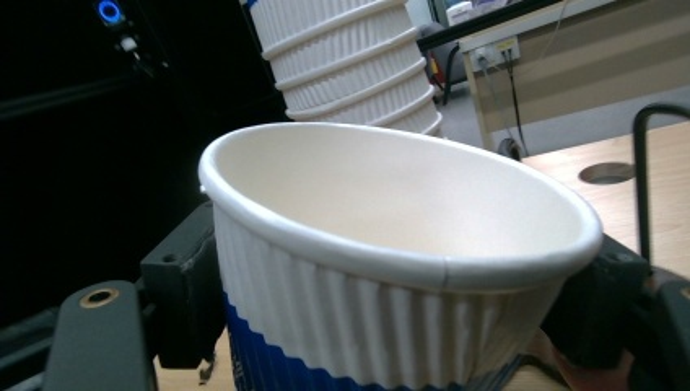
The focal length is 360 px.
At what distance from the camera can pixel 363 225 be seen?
11.4 cm

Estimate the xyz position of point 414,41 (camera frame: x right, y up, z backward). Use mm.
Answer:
(34, 74, -169)

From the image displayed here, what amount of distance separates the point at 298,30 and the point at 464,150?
96 millimetres

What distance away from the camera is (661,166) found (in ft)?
1.116

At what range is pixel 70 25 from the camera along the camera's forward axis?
1.091 meters

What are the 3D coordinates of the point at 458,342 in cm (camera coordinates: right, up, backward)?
(1.6, -2.1, -5.1)

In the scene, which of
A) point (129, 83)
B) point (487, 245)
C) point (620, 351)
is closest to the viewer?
point (620, 351)

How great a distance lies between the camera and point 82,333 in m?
0.051

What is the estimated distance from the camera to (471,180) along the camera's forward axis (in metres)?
0.100

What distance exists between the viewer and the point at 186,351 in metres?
0.067

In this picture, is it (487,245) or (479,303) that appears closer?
(479,303)

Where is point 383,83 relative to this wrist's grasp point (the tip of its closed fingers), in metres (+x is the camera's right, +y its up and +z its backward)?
(0.009, 0.057, -0.047)

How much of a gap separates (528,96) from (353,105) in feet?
4.776

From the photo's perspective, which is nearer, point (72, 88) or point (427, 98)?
point (427, 98)

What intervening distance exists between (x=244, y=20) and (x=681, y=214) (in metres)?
1.252

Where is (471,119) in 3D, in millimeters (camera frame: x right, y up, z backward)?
(968, 573, -2690)

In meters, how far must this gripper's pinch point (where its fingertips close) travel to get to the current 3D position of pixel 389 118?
0.068

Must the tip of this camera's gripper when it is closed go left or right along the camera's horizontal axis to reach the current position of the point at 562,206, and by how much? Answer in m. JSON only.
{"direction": "right", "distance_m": 0.039}

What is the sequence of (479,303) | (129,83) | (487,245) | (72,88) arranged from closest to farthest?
(479,303)
(487,245)
(72,88)
(129,83)

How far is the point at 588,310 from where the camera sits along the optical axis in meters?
0.067

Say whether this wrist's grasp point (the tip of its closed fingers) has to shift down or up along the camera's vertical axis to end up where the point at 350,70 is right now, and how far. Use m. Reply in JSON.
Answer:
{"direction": "up", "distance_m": 0.062}

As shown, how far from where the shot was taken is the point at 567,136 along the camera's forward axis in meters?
1.444

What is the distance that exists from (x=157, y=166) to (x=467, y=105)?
2.607 m

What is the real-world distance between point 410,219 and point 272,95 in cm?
125.8

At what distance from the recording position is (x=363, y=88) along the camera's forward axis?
160mm

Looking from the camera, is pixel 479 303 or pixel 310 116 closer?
pixel 479 303

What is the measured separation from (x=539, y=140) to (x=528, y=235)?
161.5 cm
